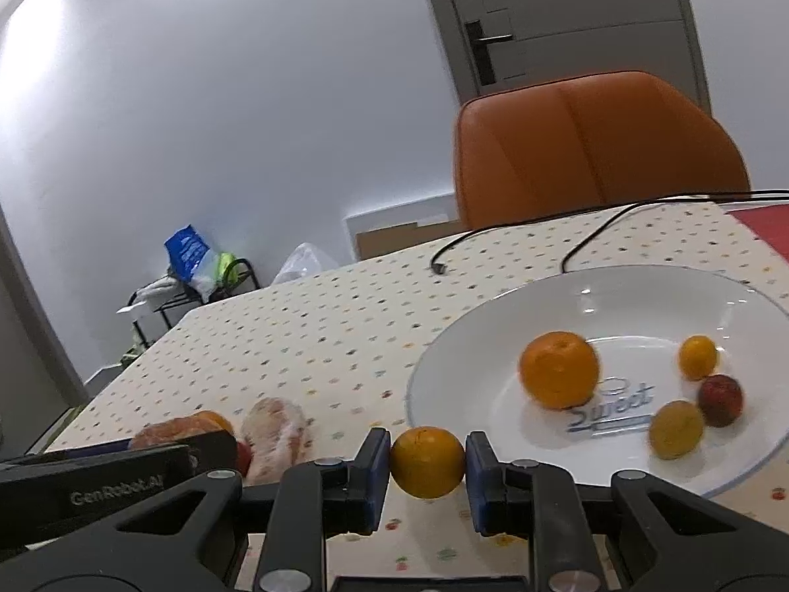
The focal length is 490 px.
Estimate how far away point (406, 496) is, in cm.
23.4
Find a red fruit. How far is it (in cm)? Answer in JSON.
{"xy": [719, 400], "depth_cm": 19.8}
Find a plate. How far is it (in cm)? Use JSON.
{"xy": [634, 314], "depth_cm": 29.3}
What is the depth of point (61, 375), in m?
2.201
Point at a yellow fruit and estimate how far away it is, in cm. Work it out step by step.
Location: (425, 454)
Endpoints: (427, 426), (427, 499)
Span in pixels = 499 - 426 = 73 px
Actual span ≈ 1.9 cm
Distance from the camera = focal length · actual span / span in pixels = 490 · 1.9 / 73 = 12.8 cm
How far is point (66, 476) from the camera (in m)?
0.110
